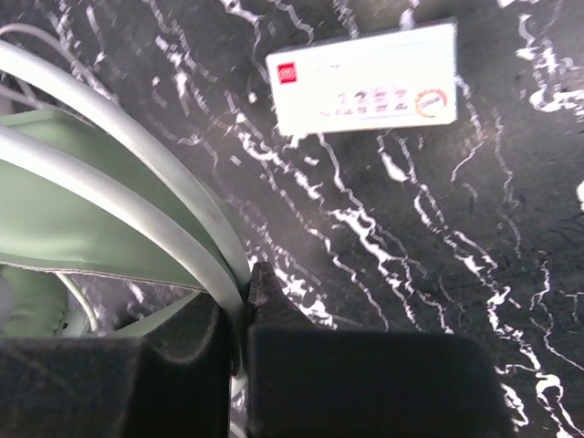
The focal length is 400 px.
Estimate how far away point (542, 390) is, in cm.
35.0
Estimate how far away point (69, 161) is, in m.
0.091
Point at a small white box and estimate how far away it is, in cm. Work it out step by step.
Position in the image: (370, 82)
Edges: (274, 100), (454, 72)
Size in the image = sqrt((454 - 274)^2 + (100 - 72)^2) = 182 px
Actual size ≈ 11.1 cm
Distance = focal length * actual size / size in the image = 400 * 11.1 / 182 = 24.4 cm
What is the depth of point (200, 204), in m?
0.110
